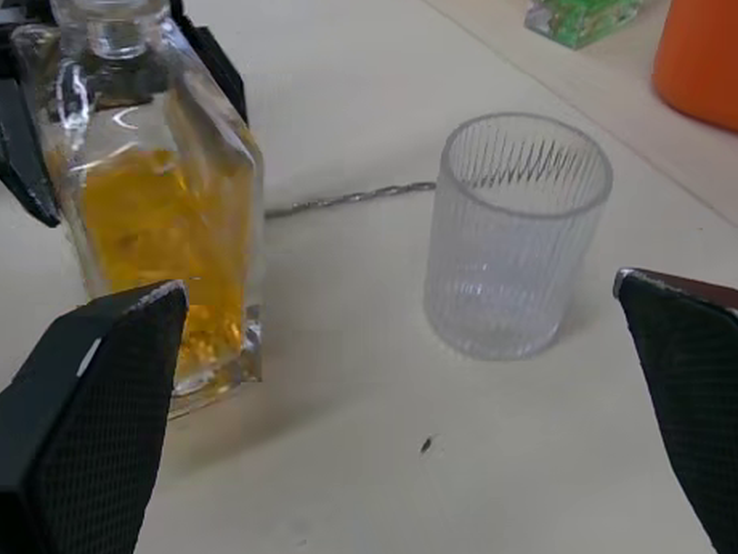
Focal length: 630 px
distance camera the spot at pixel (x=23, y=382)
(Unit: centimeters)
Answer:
6.6 centimeters.
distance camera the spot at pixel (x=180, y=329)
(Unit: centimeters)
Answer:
10.1 centimeters.
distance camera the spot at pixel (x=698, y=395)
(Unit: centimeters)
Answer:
8.3 centimeters.
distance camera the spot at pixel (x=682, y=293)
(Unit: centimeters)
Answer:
8.8 centimeters.
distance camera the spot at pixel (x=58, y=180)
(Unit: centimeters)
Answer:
16.1 centimeters.
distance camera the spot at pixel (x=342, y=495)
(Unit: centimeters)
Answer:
25.8 centimeters.
